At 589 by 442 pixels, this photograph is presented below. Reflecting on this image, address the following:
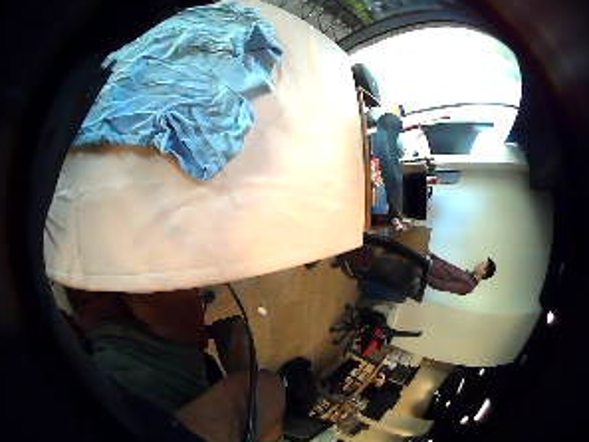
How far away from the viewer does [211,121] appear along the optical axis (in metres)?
0.191

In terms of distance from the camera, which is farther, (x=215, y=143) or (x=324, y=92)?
(x=324, y=92)

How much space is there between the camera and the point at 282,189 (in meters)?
0.296

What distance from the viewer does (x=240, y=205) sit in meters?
0.250

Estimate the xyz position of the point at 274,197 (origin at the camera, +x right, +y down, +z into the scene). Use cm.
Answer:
(-3.8, -4.5, 28.8)

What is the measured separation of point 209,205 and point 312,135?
0.908ft

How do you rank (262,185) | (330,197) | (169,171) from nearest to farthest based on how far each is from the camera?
(169,171) → (262,185) → (330,197)

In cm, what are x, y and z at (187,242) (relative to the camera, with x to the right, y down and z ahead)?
(-16.1, 3.6, 20.1)

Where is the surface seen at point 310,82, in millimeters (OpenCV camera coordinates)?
(44, -378, 316)

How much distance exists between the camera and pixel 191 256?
20.6cm

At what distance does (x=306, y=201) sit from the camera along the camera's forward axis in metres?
0.336

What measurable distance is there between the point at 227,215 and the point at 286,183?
0.132 meters

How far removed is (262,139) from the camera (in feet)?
0.859

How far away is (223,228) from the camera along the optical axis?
9.23 inches

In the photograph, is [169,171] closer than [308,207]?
Yes

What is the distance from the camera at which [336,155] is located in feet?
1.269

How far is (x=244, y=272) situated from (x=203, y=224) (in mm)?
110

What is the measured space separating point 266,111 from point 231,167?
0.142 meters

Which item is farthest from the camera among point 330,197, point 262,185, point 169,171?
point 330,197

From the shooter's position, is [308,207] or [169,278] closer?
[169,278]

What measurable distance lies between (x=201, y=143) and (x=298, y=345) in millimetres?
2081

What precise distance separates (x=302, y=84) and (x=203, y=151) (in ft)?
1.036

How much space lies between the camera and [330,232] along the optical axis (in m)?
0.390
